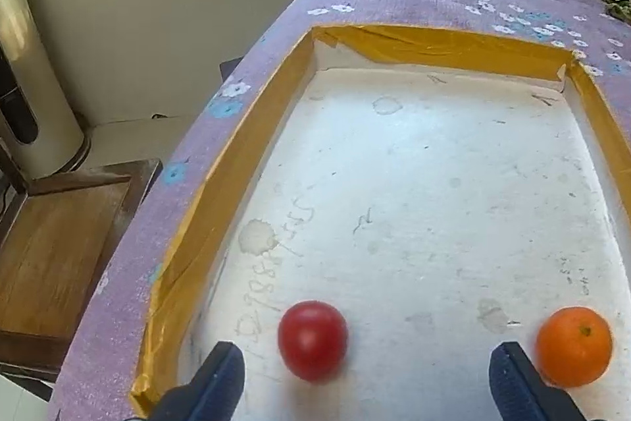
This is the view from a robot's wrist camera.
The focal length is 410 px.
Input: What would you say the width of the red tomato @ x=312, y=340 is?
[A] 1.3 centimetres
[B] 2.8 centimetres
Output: B
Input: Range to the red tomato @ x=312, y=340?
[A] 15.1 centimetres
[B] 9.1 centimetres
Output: A
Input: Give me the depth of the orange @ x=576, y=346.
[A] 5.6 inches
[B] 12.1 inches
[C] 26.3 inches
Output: A
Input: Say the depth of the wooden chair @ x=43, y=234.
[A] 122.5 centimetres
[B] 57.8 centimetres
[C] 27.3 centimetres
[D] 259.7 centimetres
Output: B
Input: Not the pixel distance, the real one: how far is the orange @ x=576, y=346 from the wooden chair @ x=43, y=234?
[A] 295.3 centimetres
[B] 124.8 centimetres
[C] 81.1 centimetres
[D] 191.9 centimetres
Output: C
